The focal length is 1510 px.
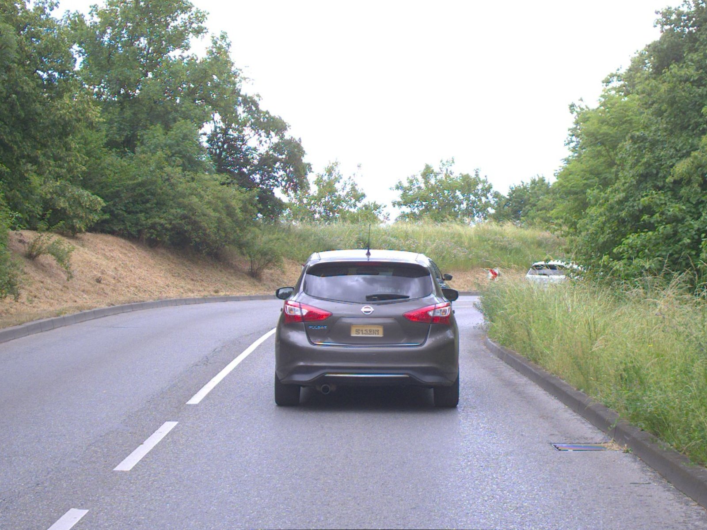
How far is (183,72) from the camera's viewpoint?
52.1 metres

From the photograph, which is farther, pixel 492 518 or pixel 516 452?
pixel 516 452

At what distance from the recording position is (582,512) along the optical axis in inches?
354

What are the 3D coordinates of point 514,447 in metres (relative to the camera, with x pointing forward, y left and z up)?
(11.99, -1.27, -1.43)

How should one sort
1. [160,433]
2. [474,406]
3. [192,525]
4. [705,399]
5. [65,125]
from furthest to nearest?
[65,125], [474,406], [160,433], [705,399], [192,525]

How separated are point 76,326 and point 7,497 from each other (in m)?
17.9

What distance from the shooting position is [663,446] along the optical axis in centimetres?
1084

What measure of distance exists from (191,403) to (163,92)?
3795 centimetres

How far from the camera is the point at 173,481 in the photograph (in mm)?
9950

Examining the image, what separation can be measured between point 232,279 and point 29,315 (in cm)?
2259

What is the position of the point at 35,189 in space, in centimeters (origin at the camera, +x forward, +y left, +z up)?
(3591, 753, 178)

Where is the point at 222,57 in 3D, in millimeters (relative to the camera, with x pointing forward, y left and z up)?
(57811, 5013, 7882)

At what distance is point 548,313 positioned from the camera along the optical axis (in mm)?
20591

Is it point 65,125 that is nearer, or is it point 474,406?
point 474,406

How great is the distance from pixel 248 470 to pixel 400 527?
7.59ft

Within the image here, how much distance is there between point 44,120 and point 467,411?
2480 centimetres

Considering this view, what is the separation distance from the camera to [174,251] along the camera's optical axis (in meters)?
48.4

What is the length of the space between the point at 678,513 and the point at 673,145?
15.3 metres

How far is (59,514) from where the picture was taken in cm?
881

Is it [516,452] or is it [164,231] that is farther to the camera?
[164,231]

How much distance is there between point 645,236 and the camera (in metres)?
25.7

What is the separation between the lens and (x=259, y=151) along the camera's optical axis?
61.0 m

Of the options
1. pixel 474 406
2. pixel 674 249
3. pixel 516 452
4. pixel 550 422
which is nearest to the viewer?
pixel 516 452
